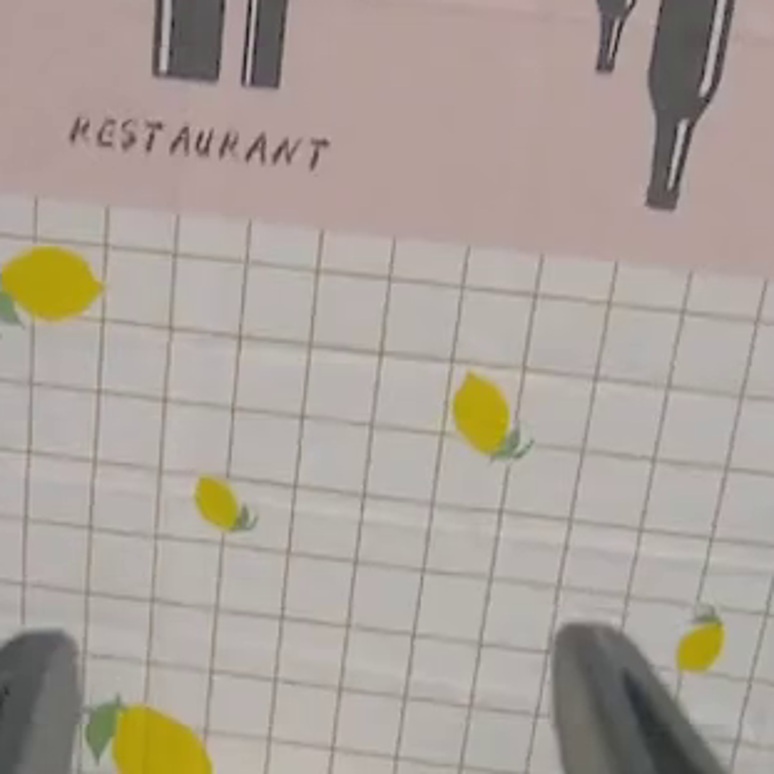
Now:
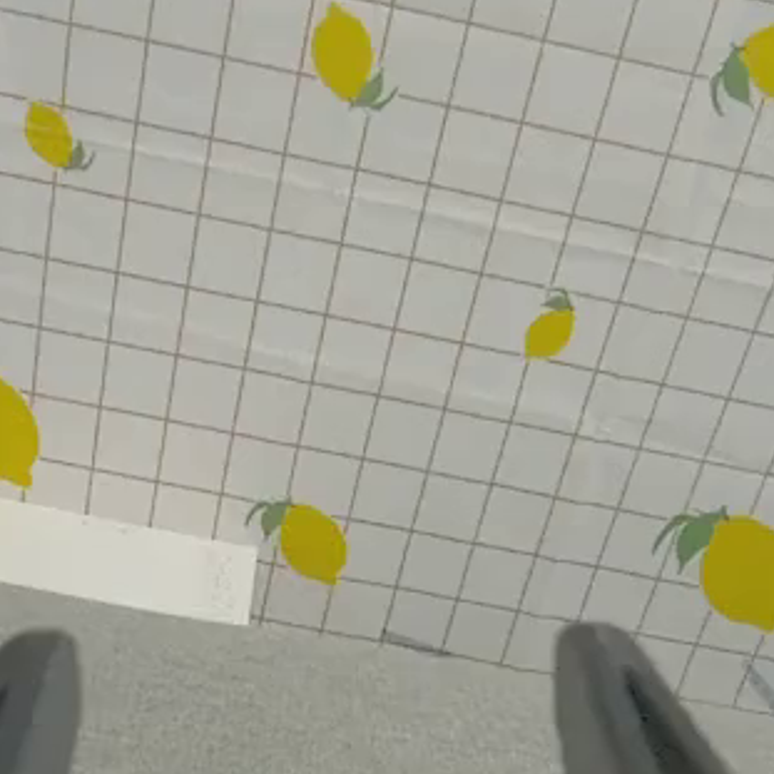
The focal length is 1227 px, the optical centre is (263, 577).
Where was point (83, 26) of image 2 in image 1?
[245, 409]
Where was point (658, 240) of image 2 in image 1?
out of view
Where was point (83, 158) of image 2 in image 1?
[248, 520]
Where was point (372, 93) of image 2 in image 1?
[510, 445]
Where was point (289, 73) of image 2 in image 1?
[433, 434]
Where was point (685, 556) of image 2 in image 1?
out of view
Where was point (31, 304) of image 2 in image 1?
[203, 651]
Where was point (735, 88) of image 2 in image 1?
out of view
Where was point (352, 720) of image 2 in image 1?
out of view
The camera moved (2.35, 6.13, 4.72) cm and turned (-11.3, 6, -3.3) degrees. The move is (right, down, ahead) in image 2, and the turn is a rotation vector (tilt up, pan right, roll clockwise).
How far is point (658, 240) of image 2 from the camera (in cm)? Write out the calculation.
Same point in image 1: out of view, so can't triangulate
Depth ≈ 83.5 cm
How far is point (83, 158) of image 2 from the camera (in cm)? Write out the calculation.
Same point in image 1: (248, 520)
Lens distortion: small
With the camera's turn undone = (248, 520) rotated by (11.3, -6, 3.3) degrees = (127, 266)
Disparity in y = 266 - 158 = 108 px
Pixels from centre = 266 - 577 = -311 px
Depth = (focal length * move down - pixels from centre * move ahead) / disparity = (1227 * 6.13 - (-311) * 4.72) / 108 = (7521.51 - (-1467.92)) / 108 = 8989.43 / 108 = 83.2 cm
